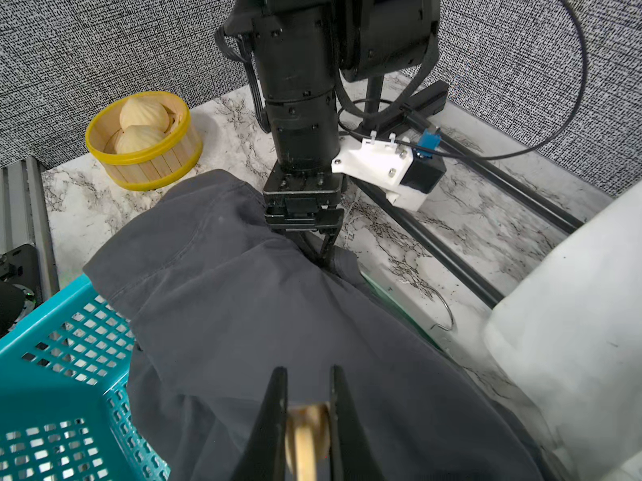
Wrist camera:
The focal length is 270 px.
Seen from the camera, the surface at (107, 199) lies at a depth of 424 millimeters.
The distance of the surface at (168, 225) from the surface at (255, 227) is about 83 millimeters.
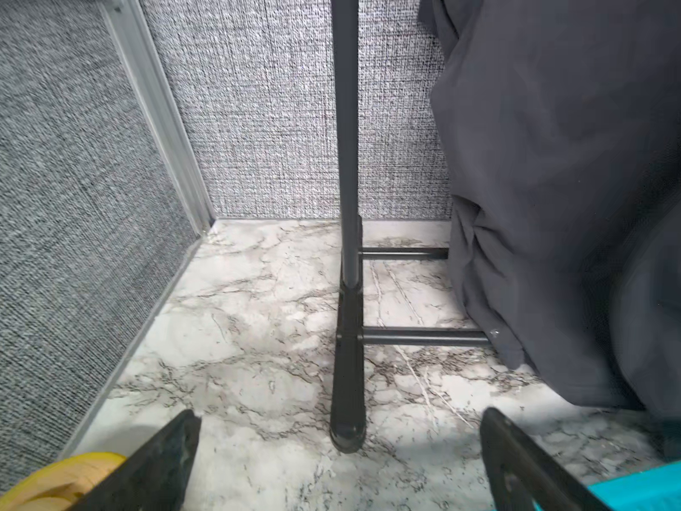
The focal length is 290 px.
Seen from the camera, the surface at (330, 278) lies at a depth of 466 millimeters.
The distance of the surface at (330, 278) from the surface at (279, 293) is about 83 millimeters.
